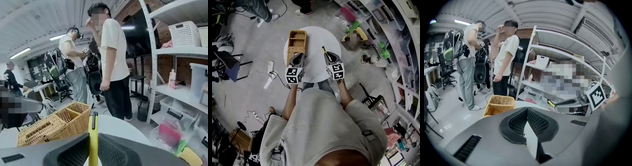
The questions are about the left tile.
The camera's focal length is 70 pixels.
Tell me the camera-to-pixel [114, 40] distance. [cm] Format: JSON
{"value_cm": 64.0}
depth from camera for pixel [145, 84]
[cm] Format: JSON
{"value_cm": 179.8}
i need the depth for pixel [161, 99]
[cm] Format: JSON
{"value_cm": 106.3}
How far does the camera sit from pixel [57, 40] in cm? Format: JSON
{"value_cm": 350.6}
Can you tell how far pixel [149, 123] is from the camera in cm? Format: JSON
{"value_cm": 104.7}
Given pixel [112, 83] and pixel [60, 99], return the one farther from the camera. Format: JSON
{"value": "pixel [60, 99]"}
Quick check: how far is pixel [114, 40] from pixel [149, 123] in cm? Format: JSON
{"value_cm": 127.0}
